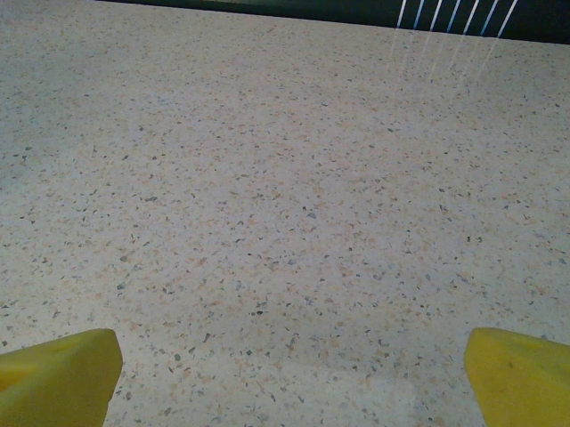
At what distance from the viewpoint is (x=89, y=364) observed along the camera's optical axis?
8.2 centimetres

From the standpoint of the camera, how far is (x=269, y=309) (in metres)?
0.177

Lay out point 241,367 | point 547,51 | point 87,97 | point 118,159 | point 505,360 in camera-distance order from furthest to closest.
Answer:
point 547,51 → point 87,97 → point 118,159 → point 241,367 → point 505,360

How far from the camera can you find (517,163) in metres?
0.250

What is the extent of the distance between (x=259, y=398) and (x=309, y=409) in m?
0.022

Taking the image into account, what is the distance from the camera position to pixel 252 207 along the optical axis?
0.218 metres

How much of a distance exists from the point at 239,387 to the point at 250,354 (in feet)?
0.049

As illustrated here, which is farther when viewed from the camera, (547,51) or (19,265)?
(547,51)

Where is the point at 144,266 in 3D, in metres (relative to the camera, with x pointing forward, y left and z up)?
(0.190, 0.078, -0.027)

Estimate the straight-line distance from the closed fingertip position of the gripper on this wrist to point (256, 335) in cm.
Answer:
8.0

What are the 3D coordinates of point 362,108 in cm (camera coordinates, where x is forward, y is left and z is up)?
(28.6, -6.2, 8.9)

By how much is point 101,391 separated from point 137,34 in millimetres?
373

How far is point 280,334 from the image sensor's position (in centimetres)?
16.9

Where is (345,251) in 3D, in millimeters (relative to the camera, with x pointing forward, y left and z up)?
(200, -34, -20)

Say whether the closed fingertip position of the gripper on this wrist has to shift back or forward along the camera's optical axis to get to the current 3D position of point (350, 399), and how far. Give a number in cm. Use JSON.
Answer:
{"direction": "forward", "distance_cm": 5.9}

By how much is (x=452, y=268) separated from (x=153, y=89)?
268mm

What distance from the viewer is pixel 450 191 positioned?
0.758 feet

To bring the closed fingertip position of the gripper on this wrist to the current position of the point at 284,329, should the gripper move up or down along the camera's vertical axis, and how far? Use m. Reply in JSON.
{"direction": "down", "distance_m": 0.021}

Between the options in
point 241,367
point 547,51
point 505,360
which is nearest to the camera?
point 505,360

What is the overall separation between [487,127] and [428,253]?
14.3 centimetres

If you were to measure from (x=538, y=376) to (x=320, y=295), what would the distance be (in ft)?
0.391

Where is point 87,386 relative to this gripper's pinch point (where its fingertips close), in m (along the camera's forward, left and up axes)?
(-0.012, 0.048, -0.005)

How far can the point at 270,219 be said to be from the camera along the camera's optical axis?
0.213 meters

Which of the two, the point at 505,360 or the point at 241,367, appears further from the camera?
the point at 241,367

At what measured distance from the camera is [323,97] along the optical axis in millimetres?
295

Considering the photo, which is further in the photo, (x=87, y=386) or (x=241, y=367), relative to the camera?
(x=241, y=367)

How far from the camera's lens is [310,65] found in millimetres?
326
